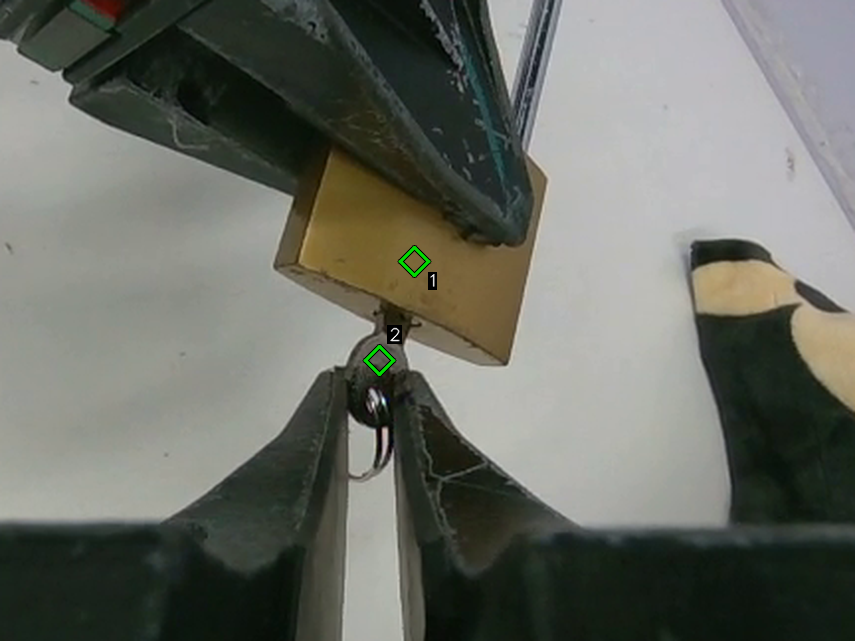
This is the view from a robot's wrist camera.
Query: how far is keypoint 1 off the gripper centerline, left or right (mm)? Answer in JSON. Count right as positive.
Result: {"right_mm": 8}
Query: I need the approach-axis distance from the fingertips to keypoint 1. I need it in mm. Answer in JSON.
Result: {"estimate_mm": 14}
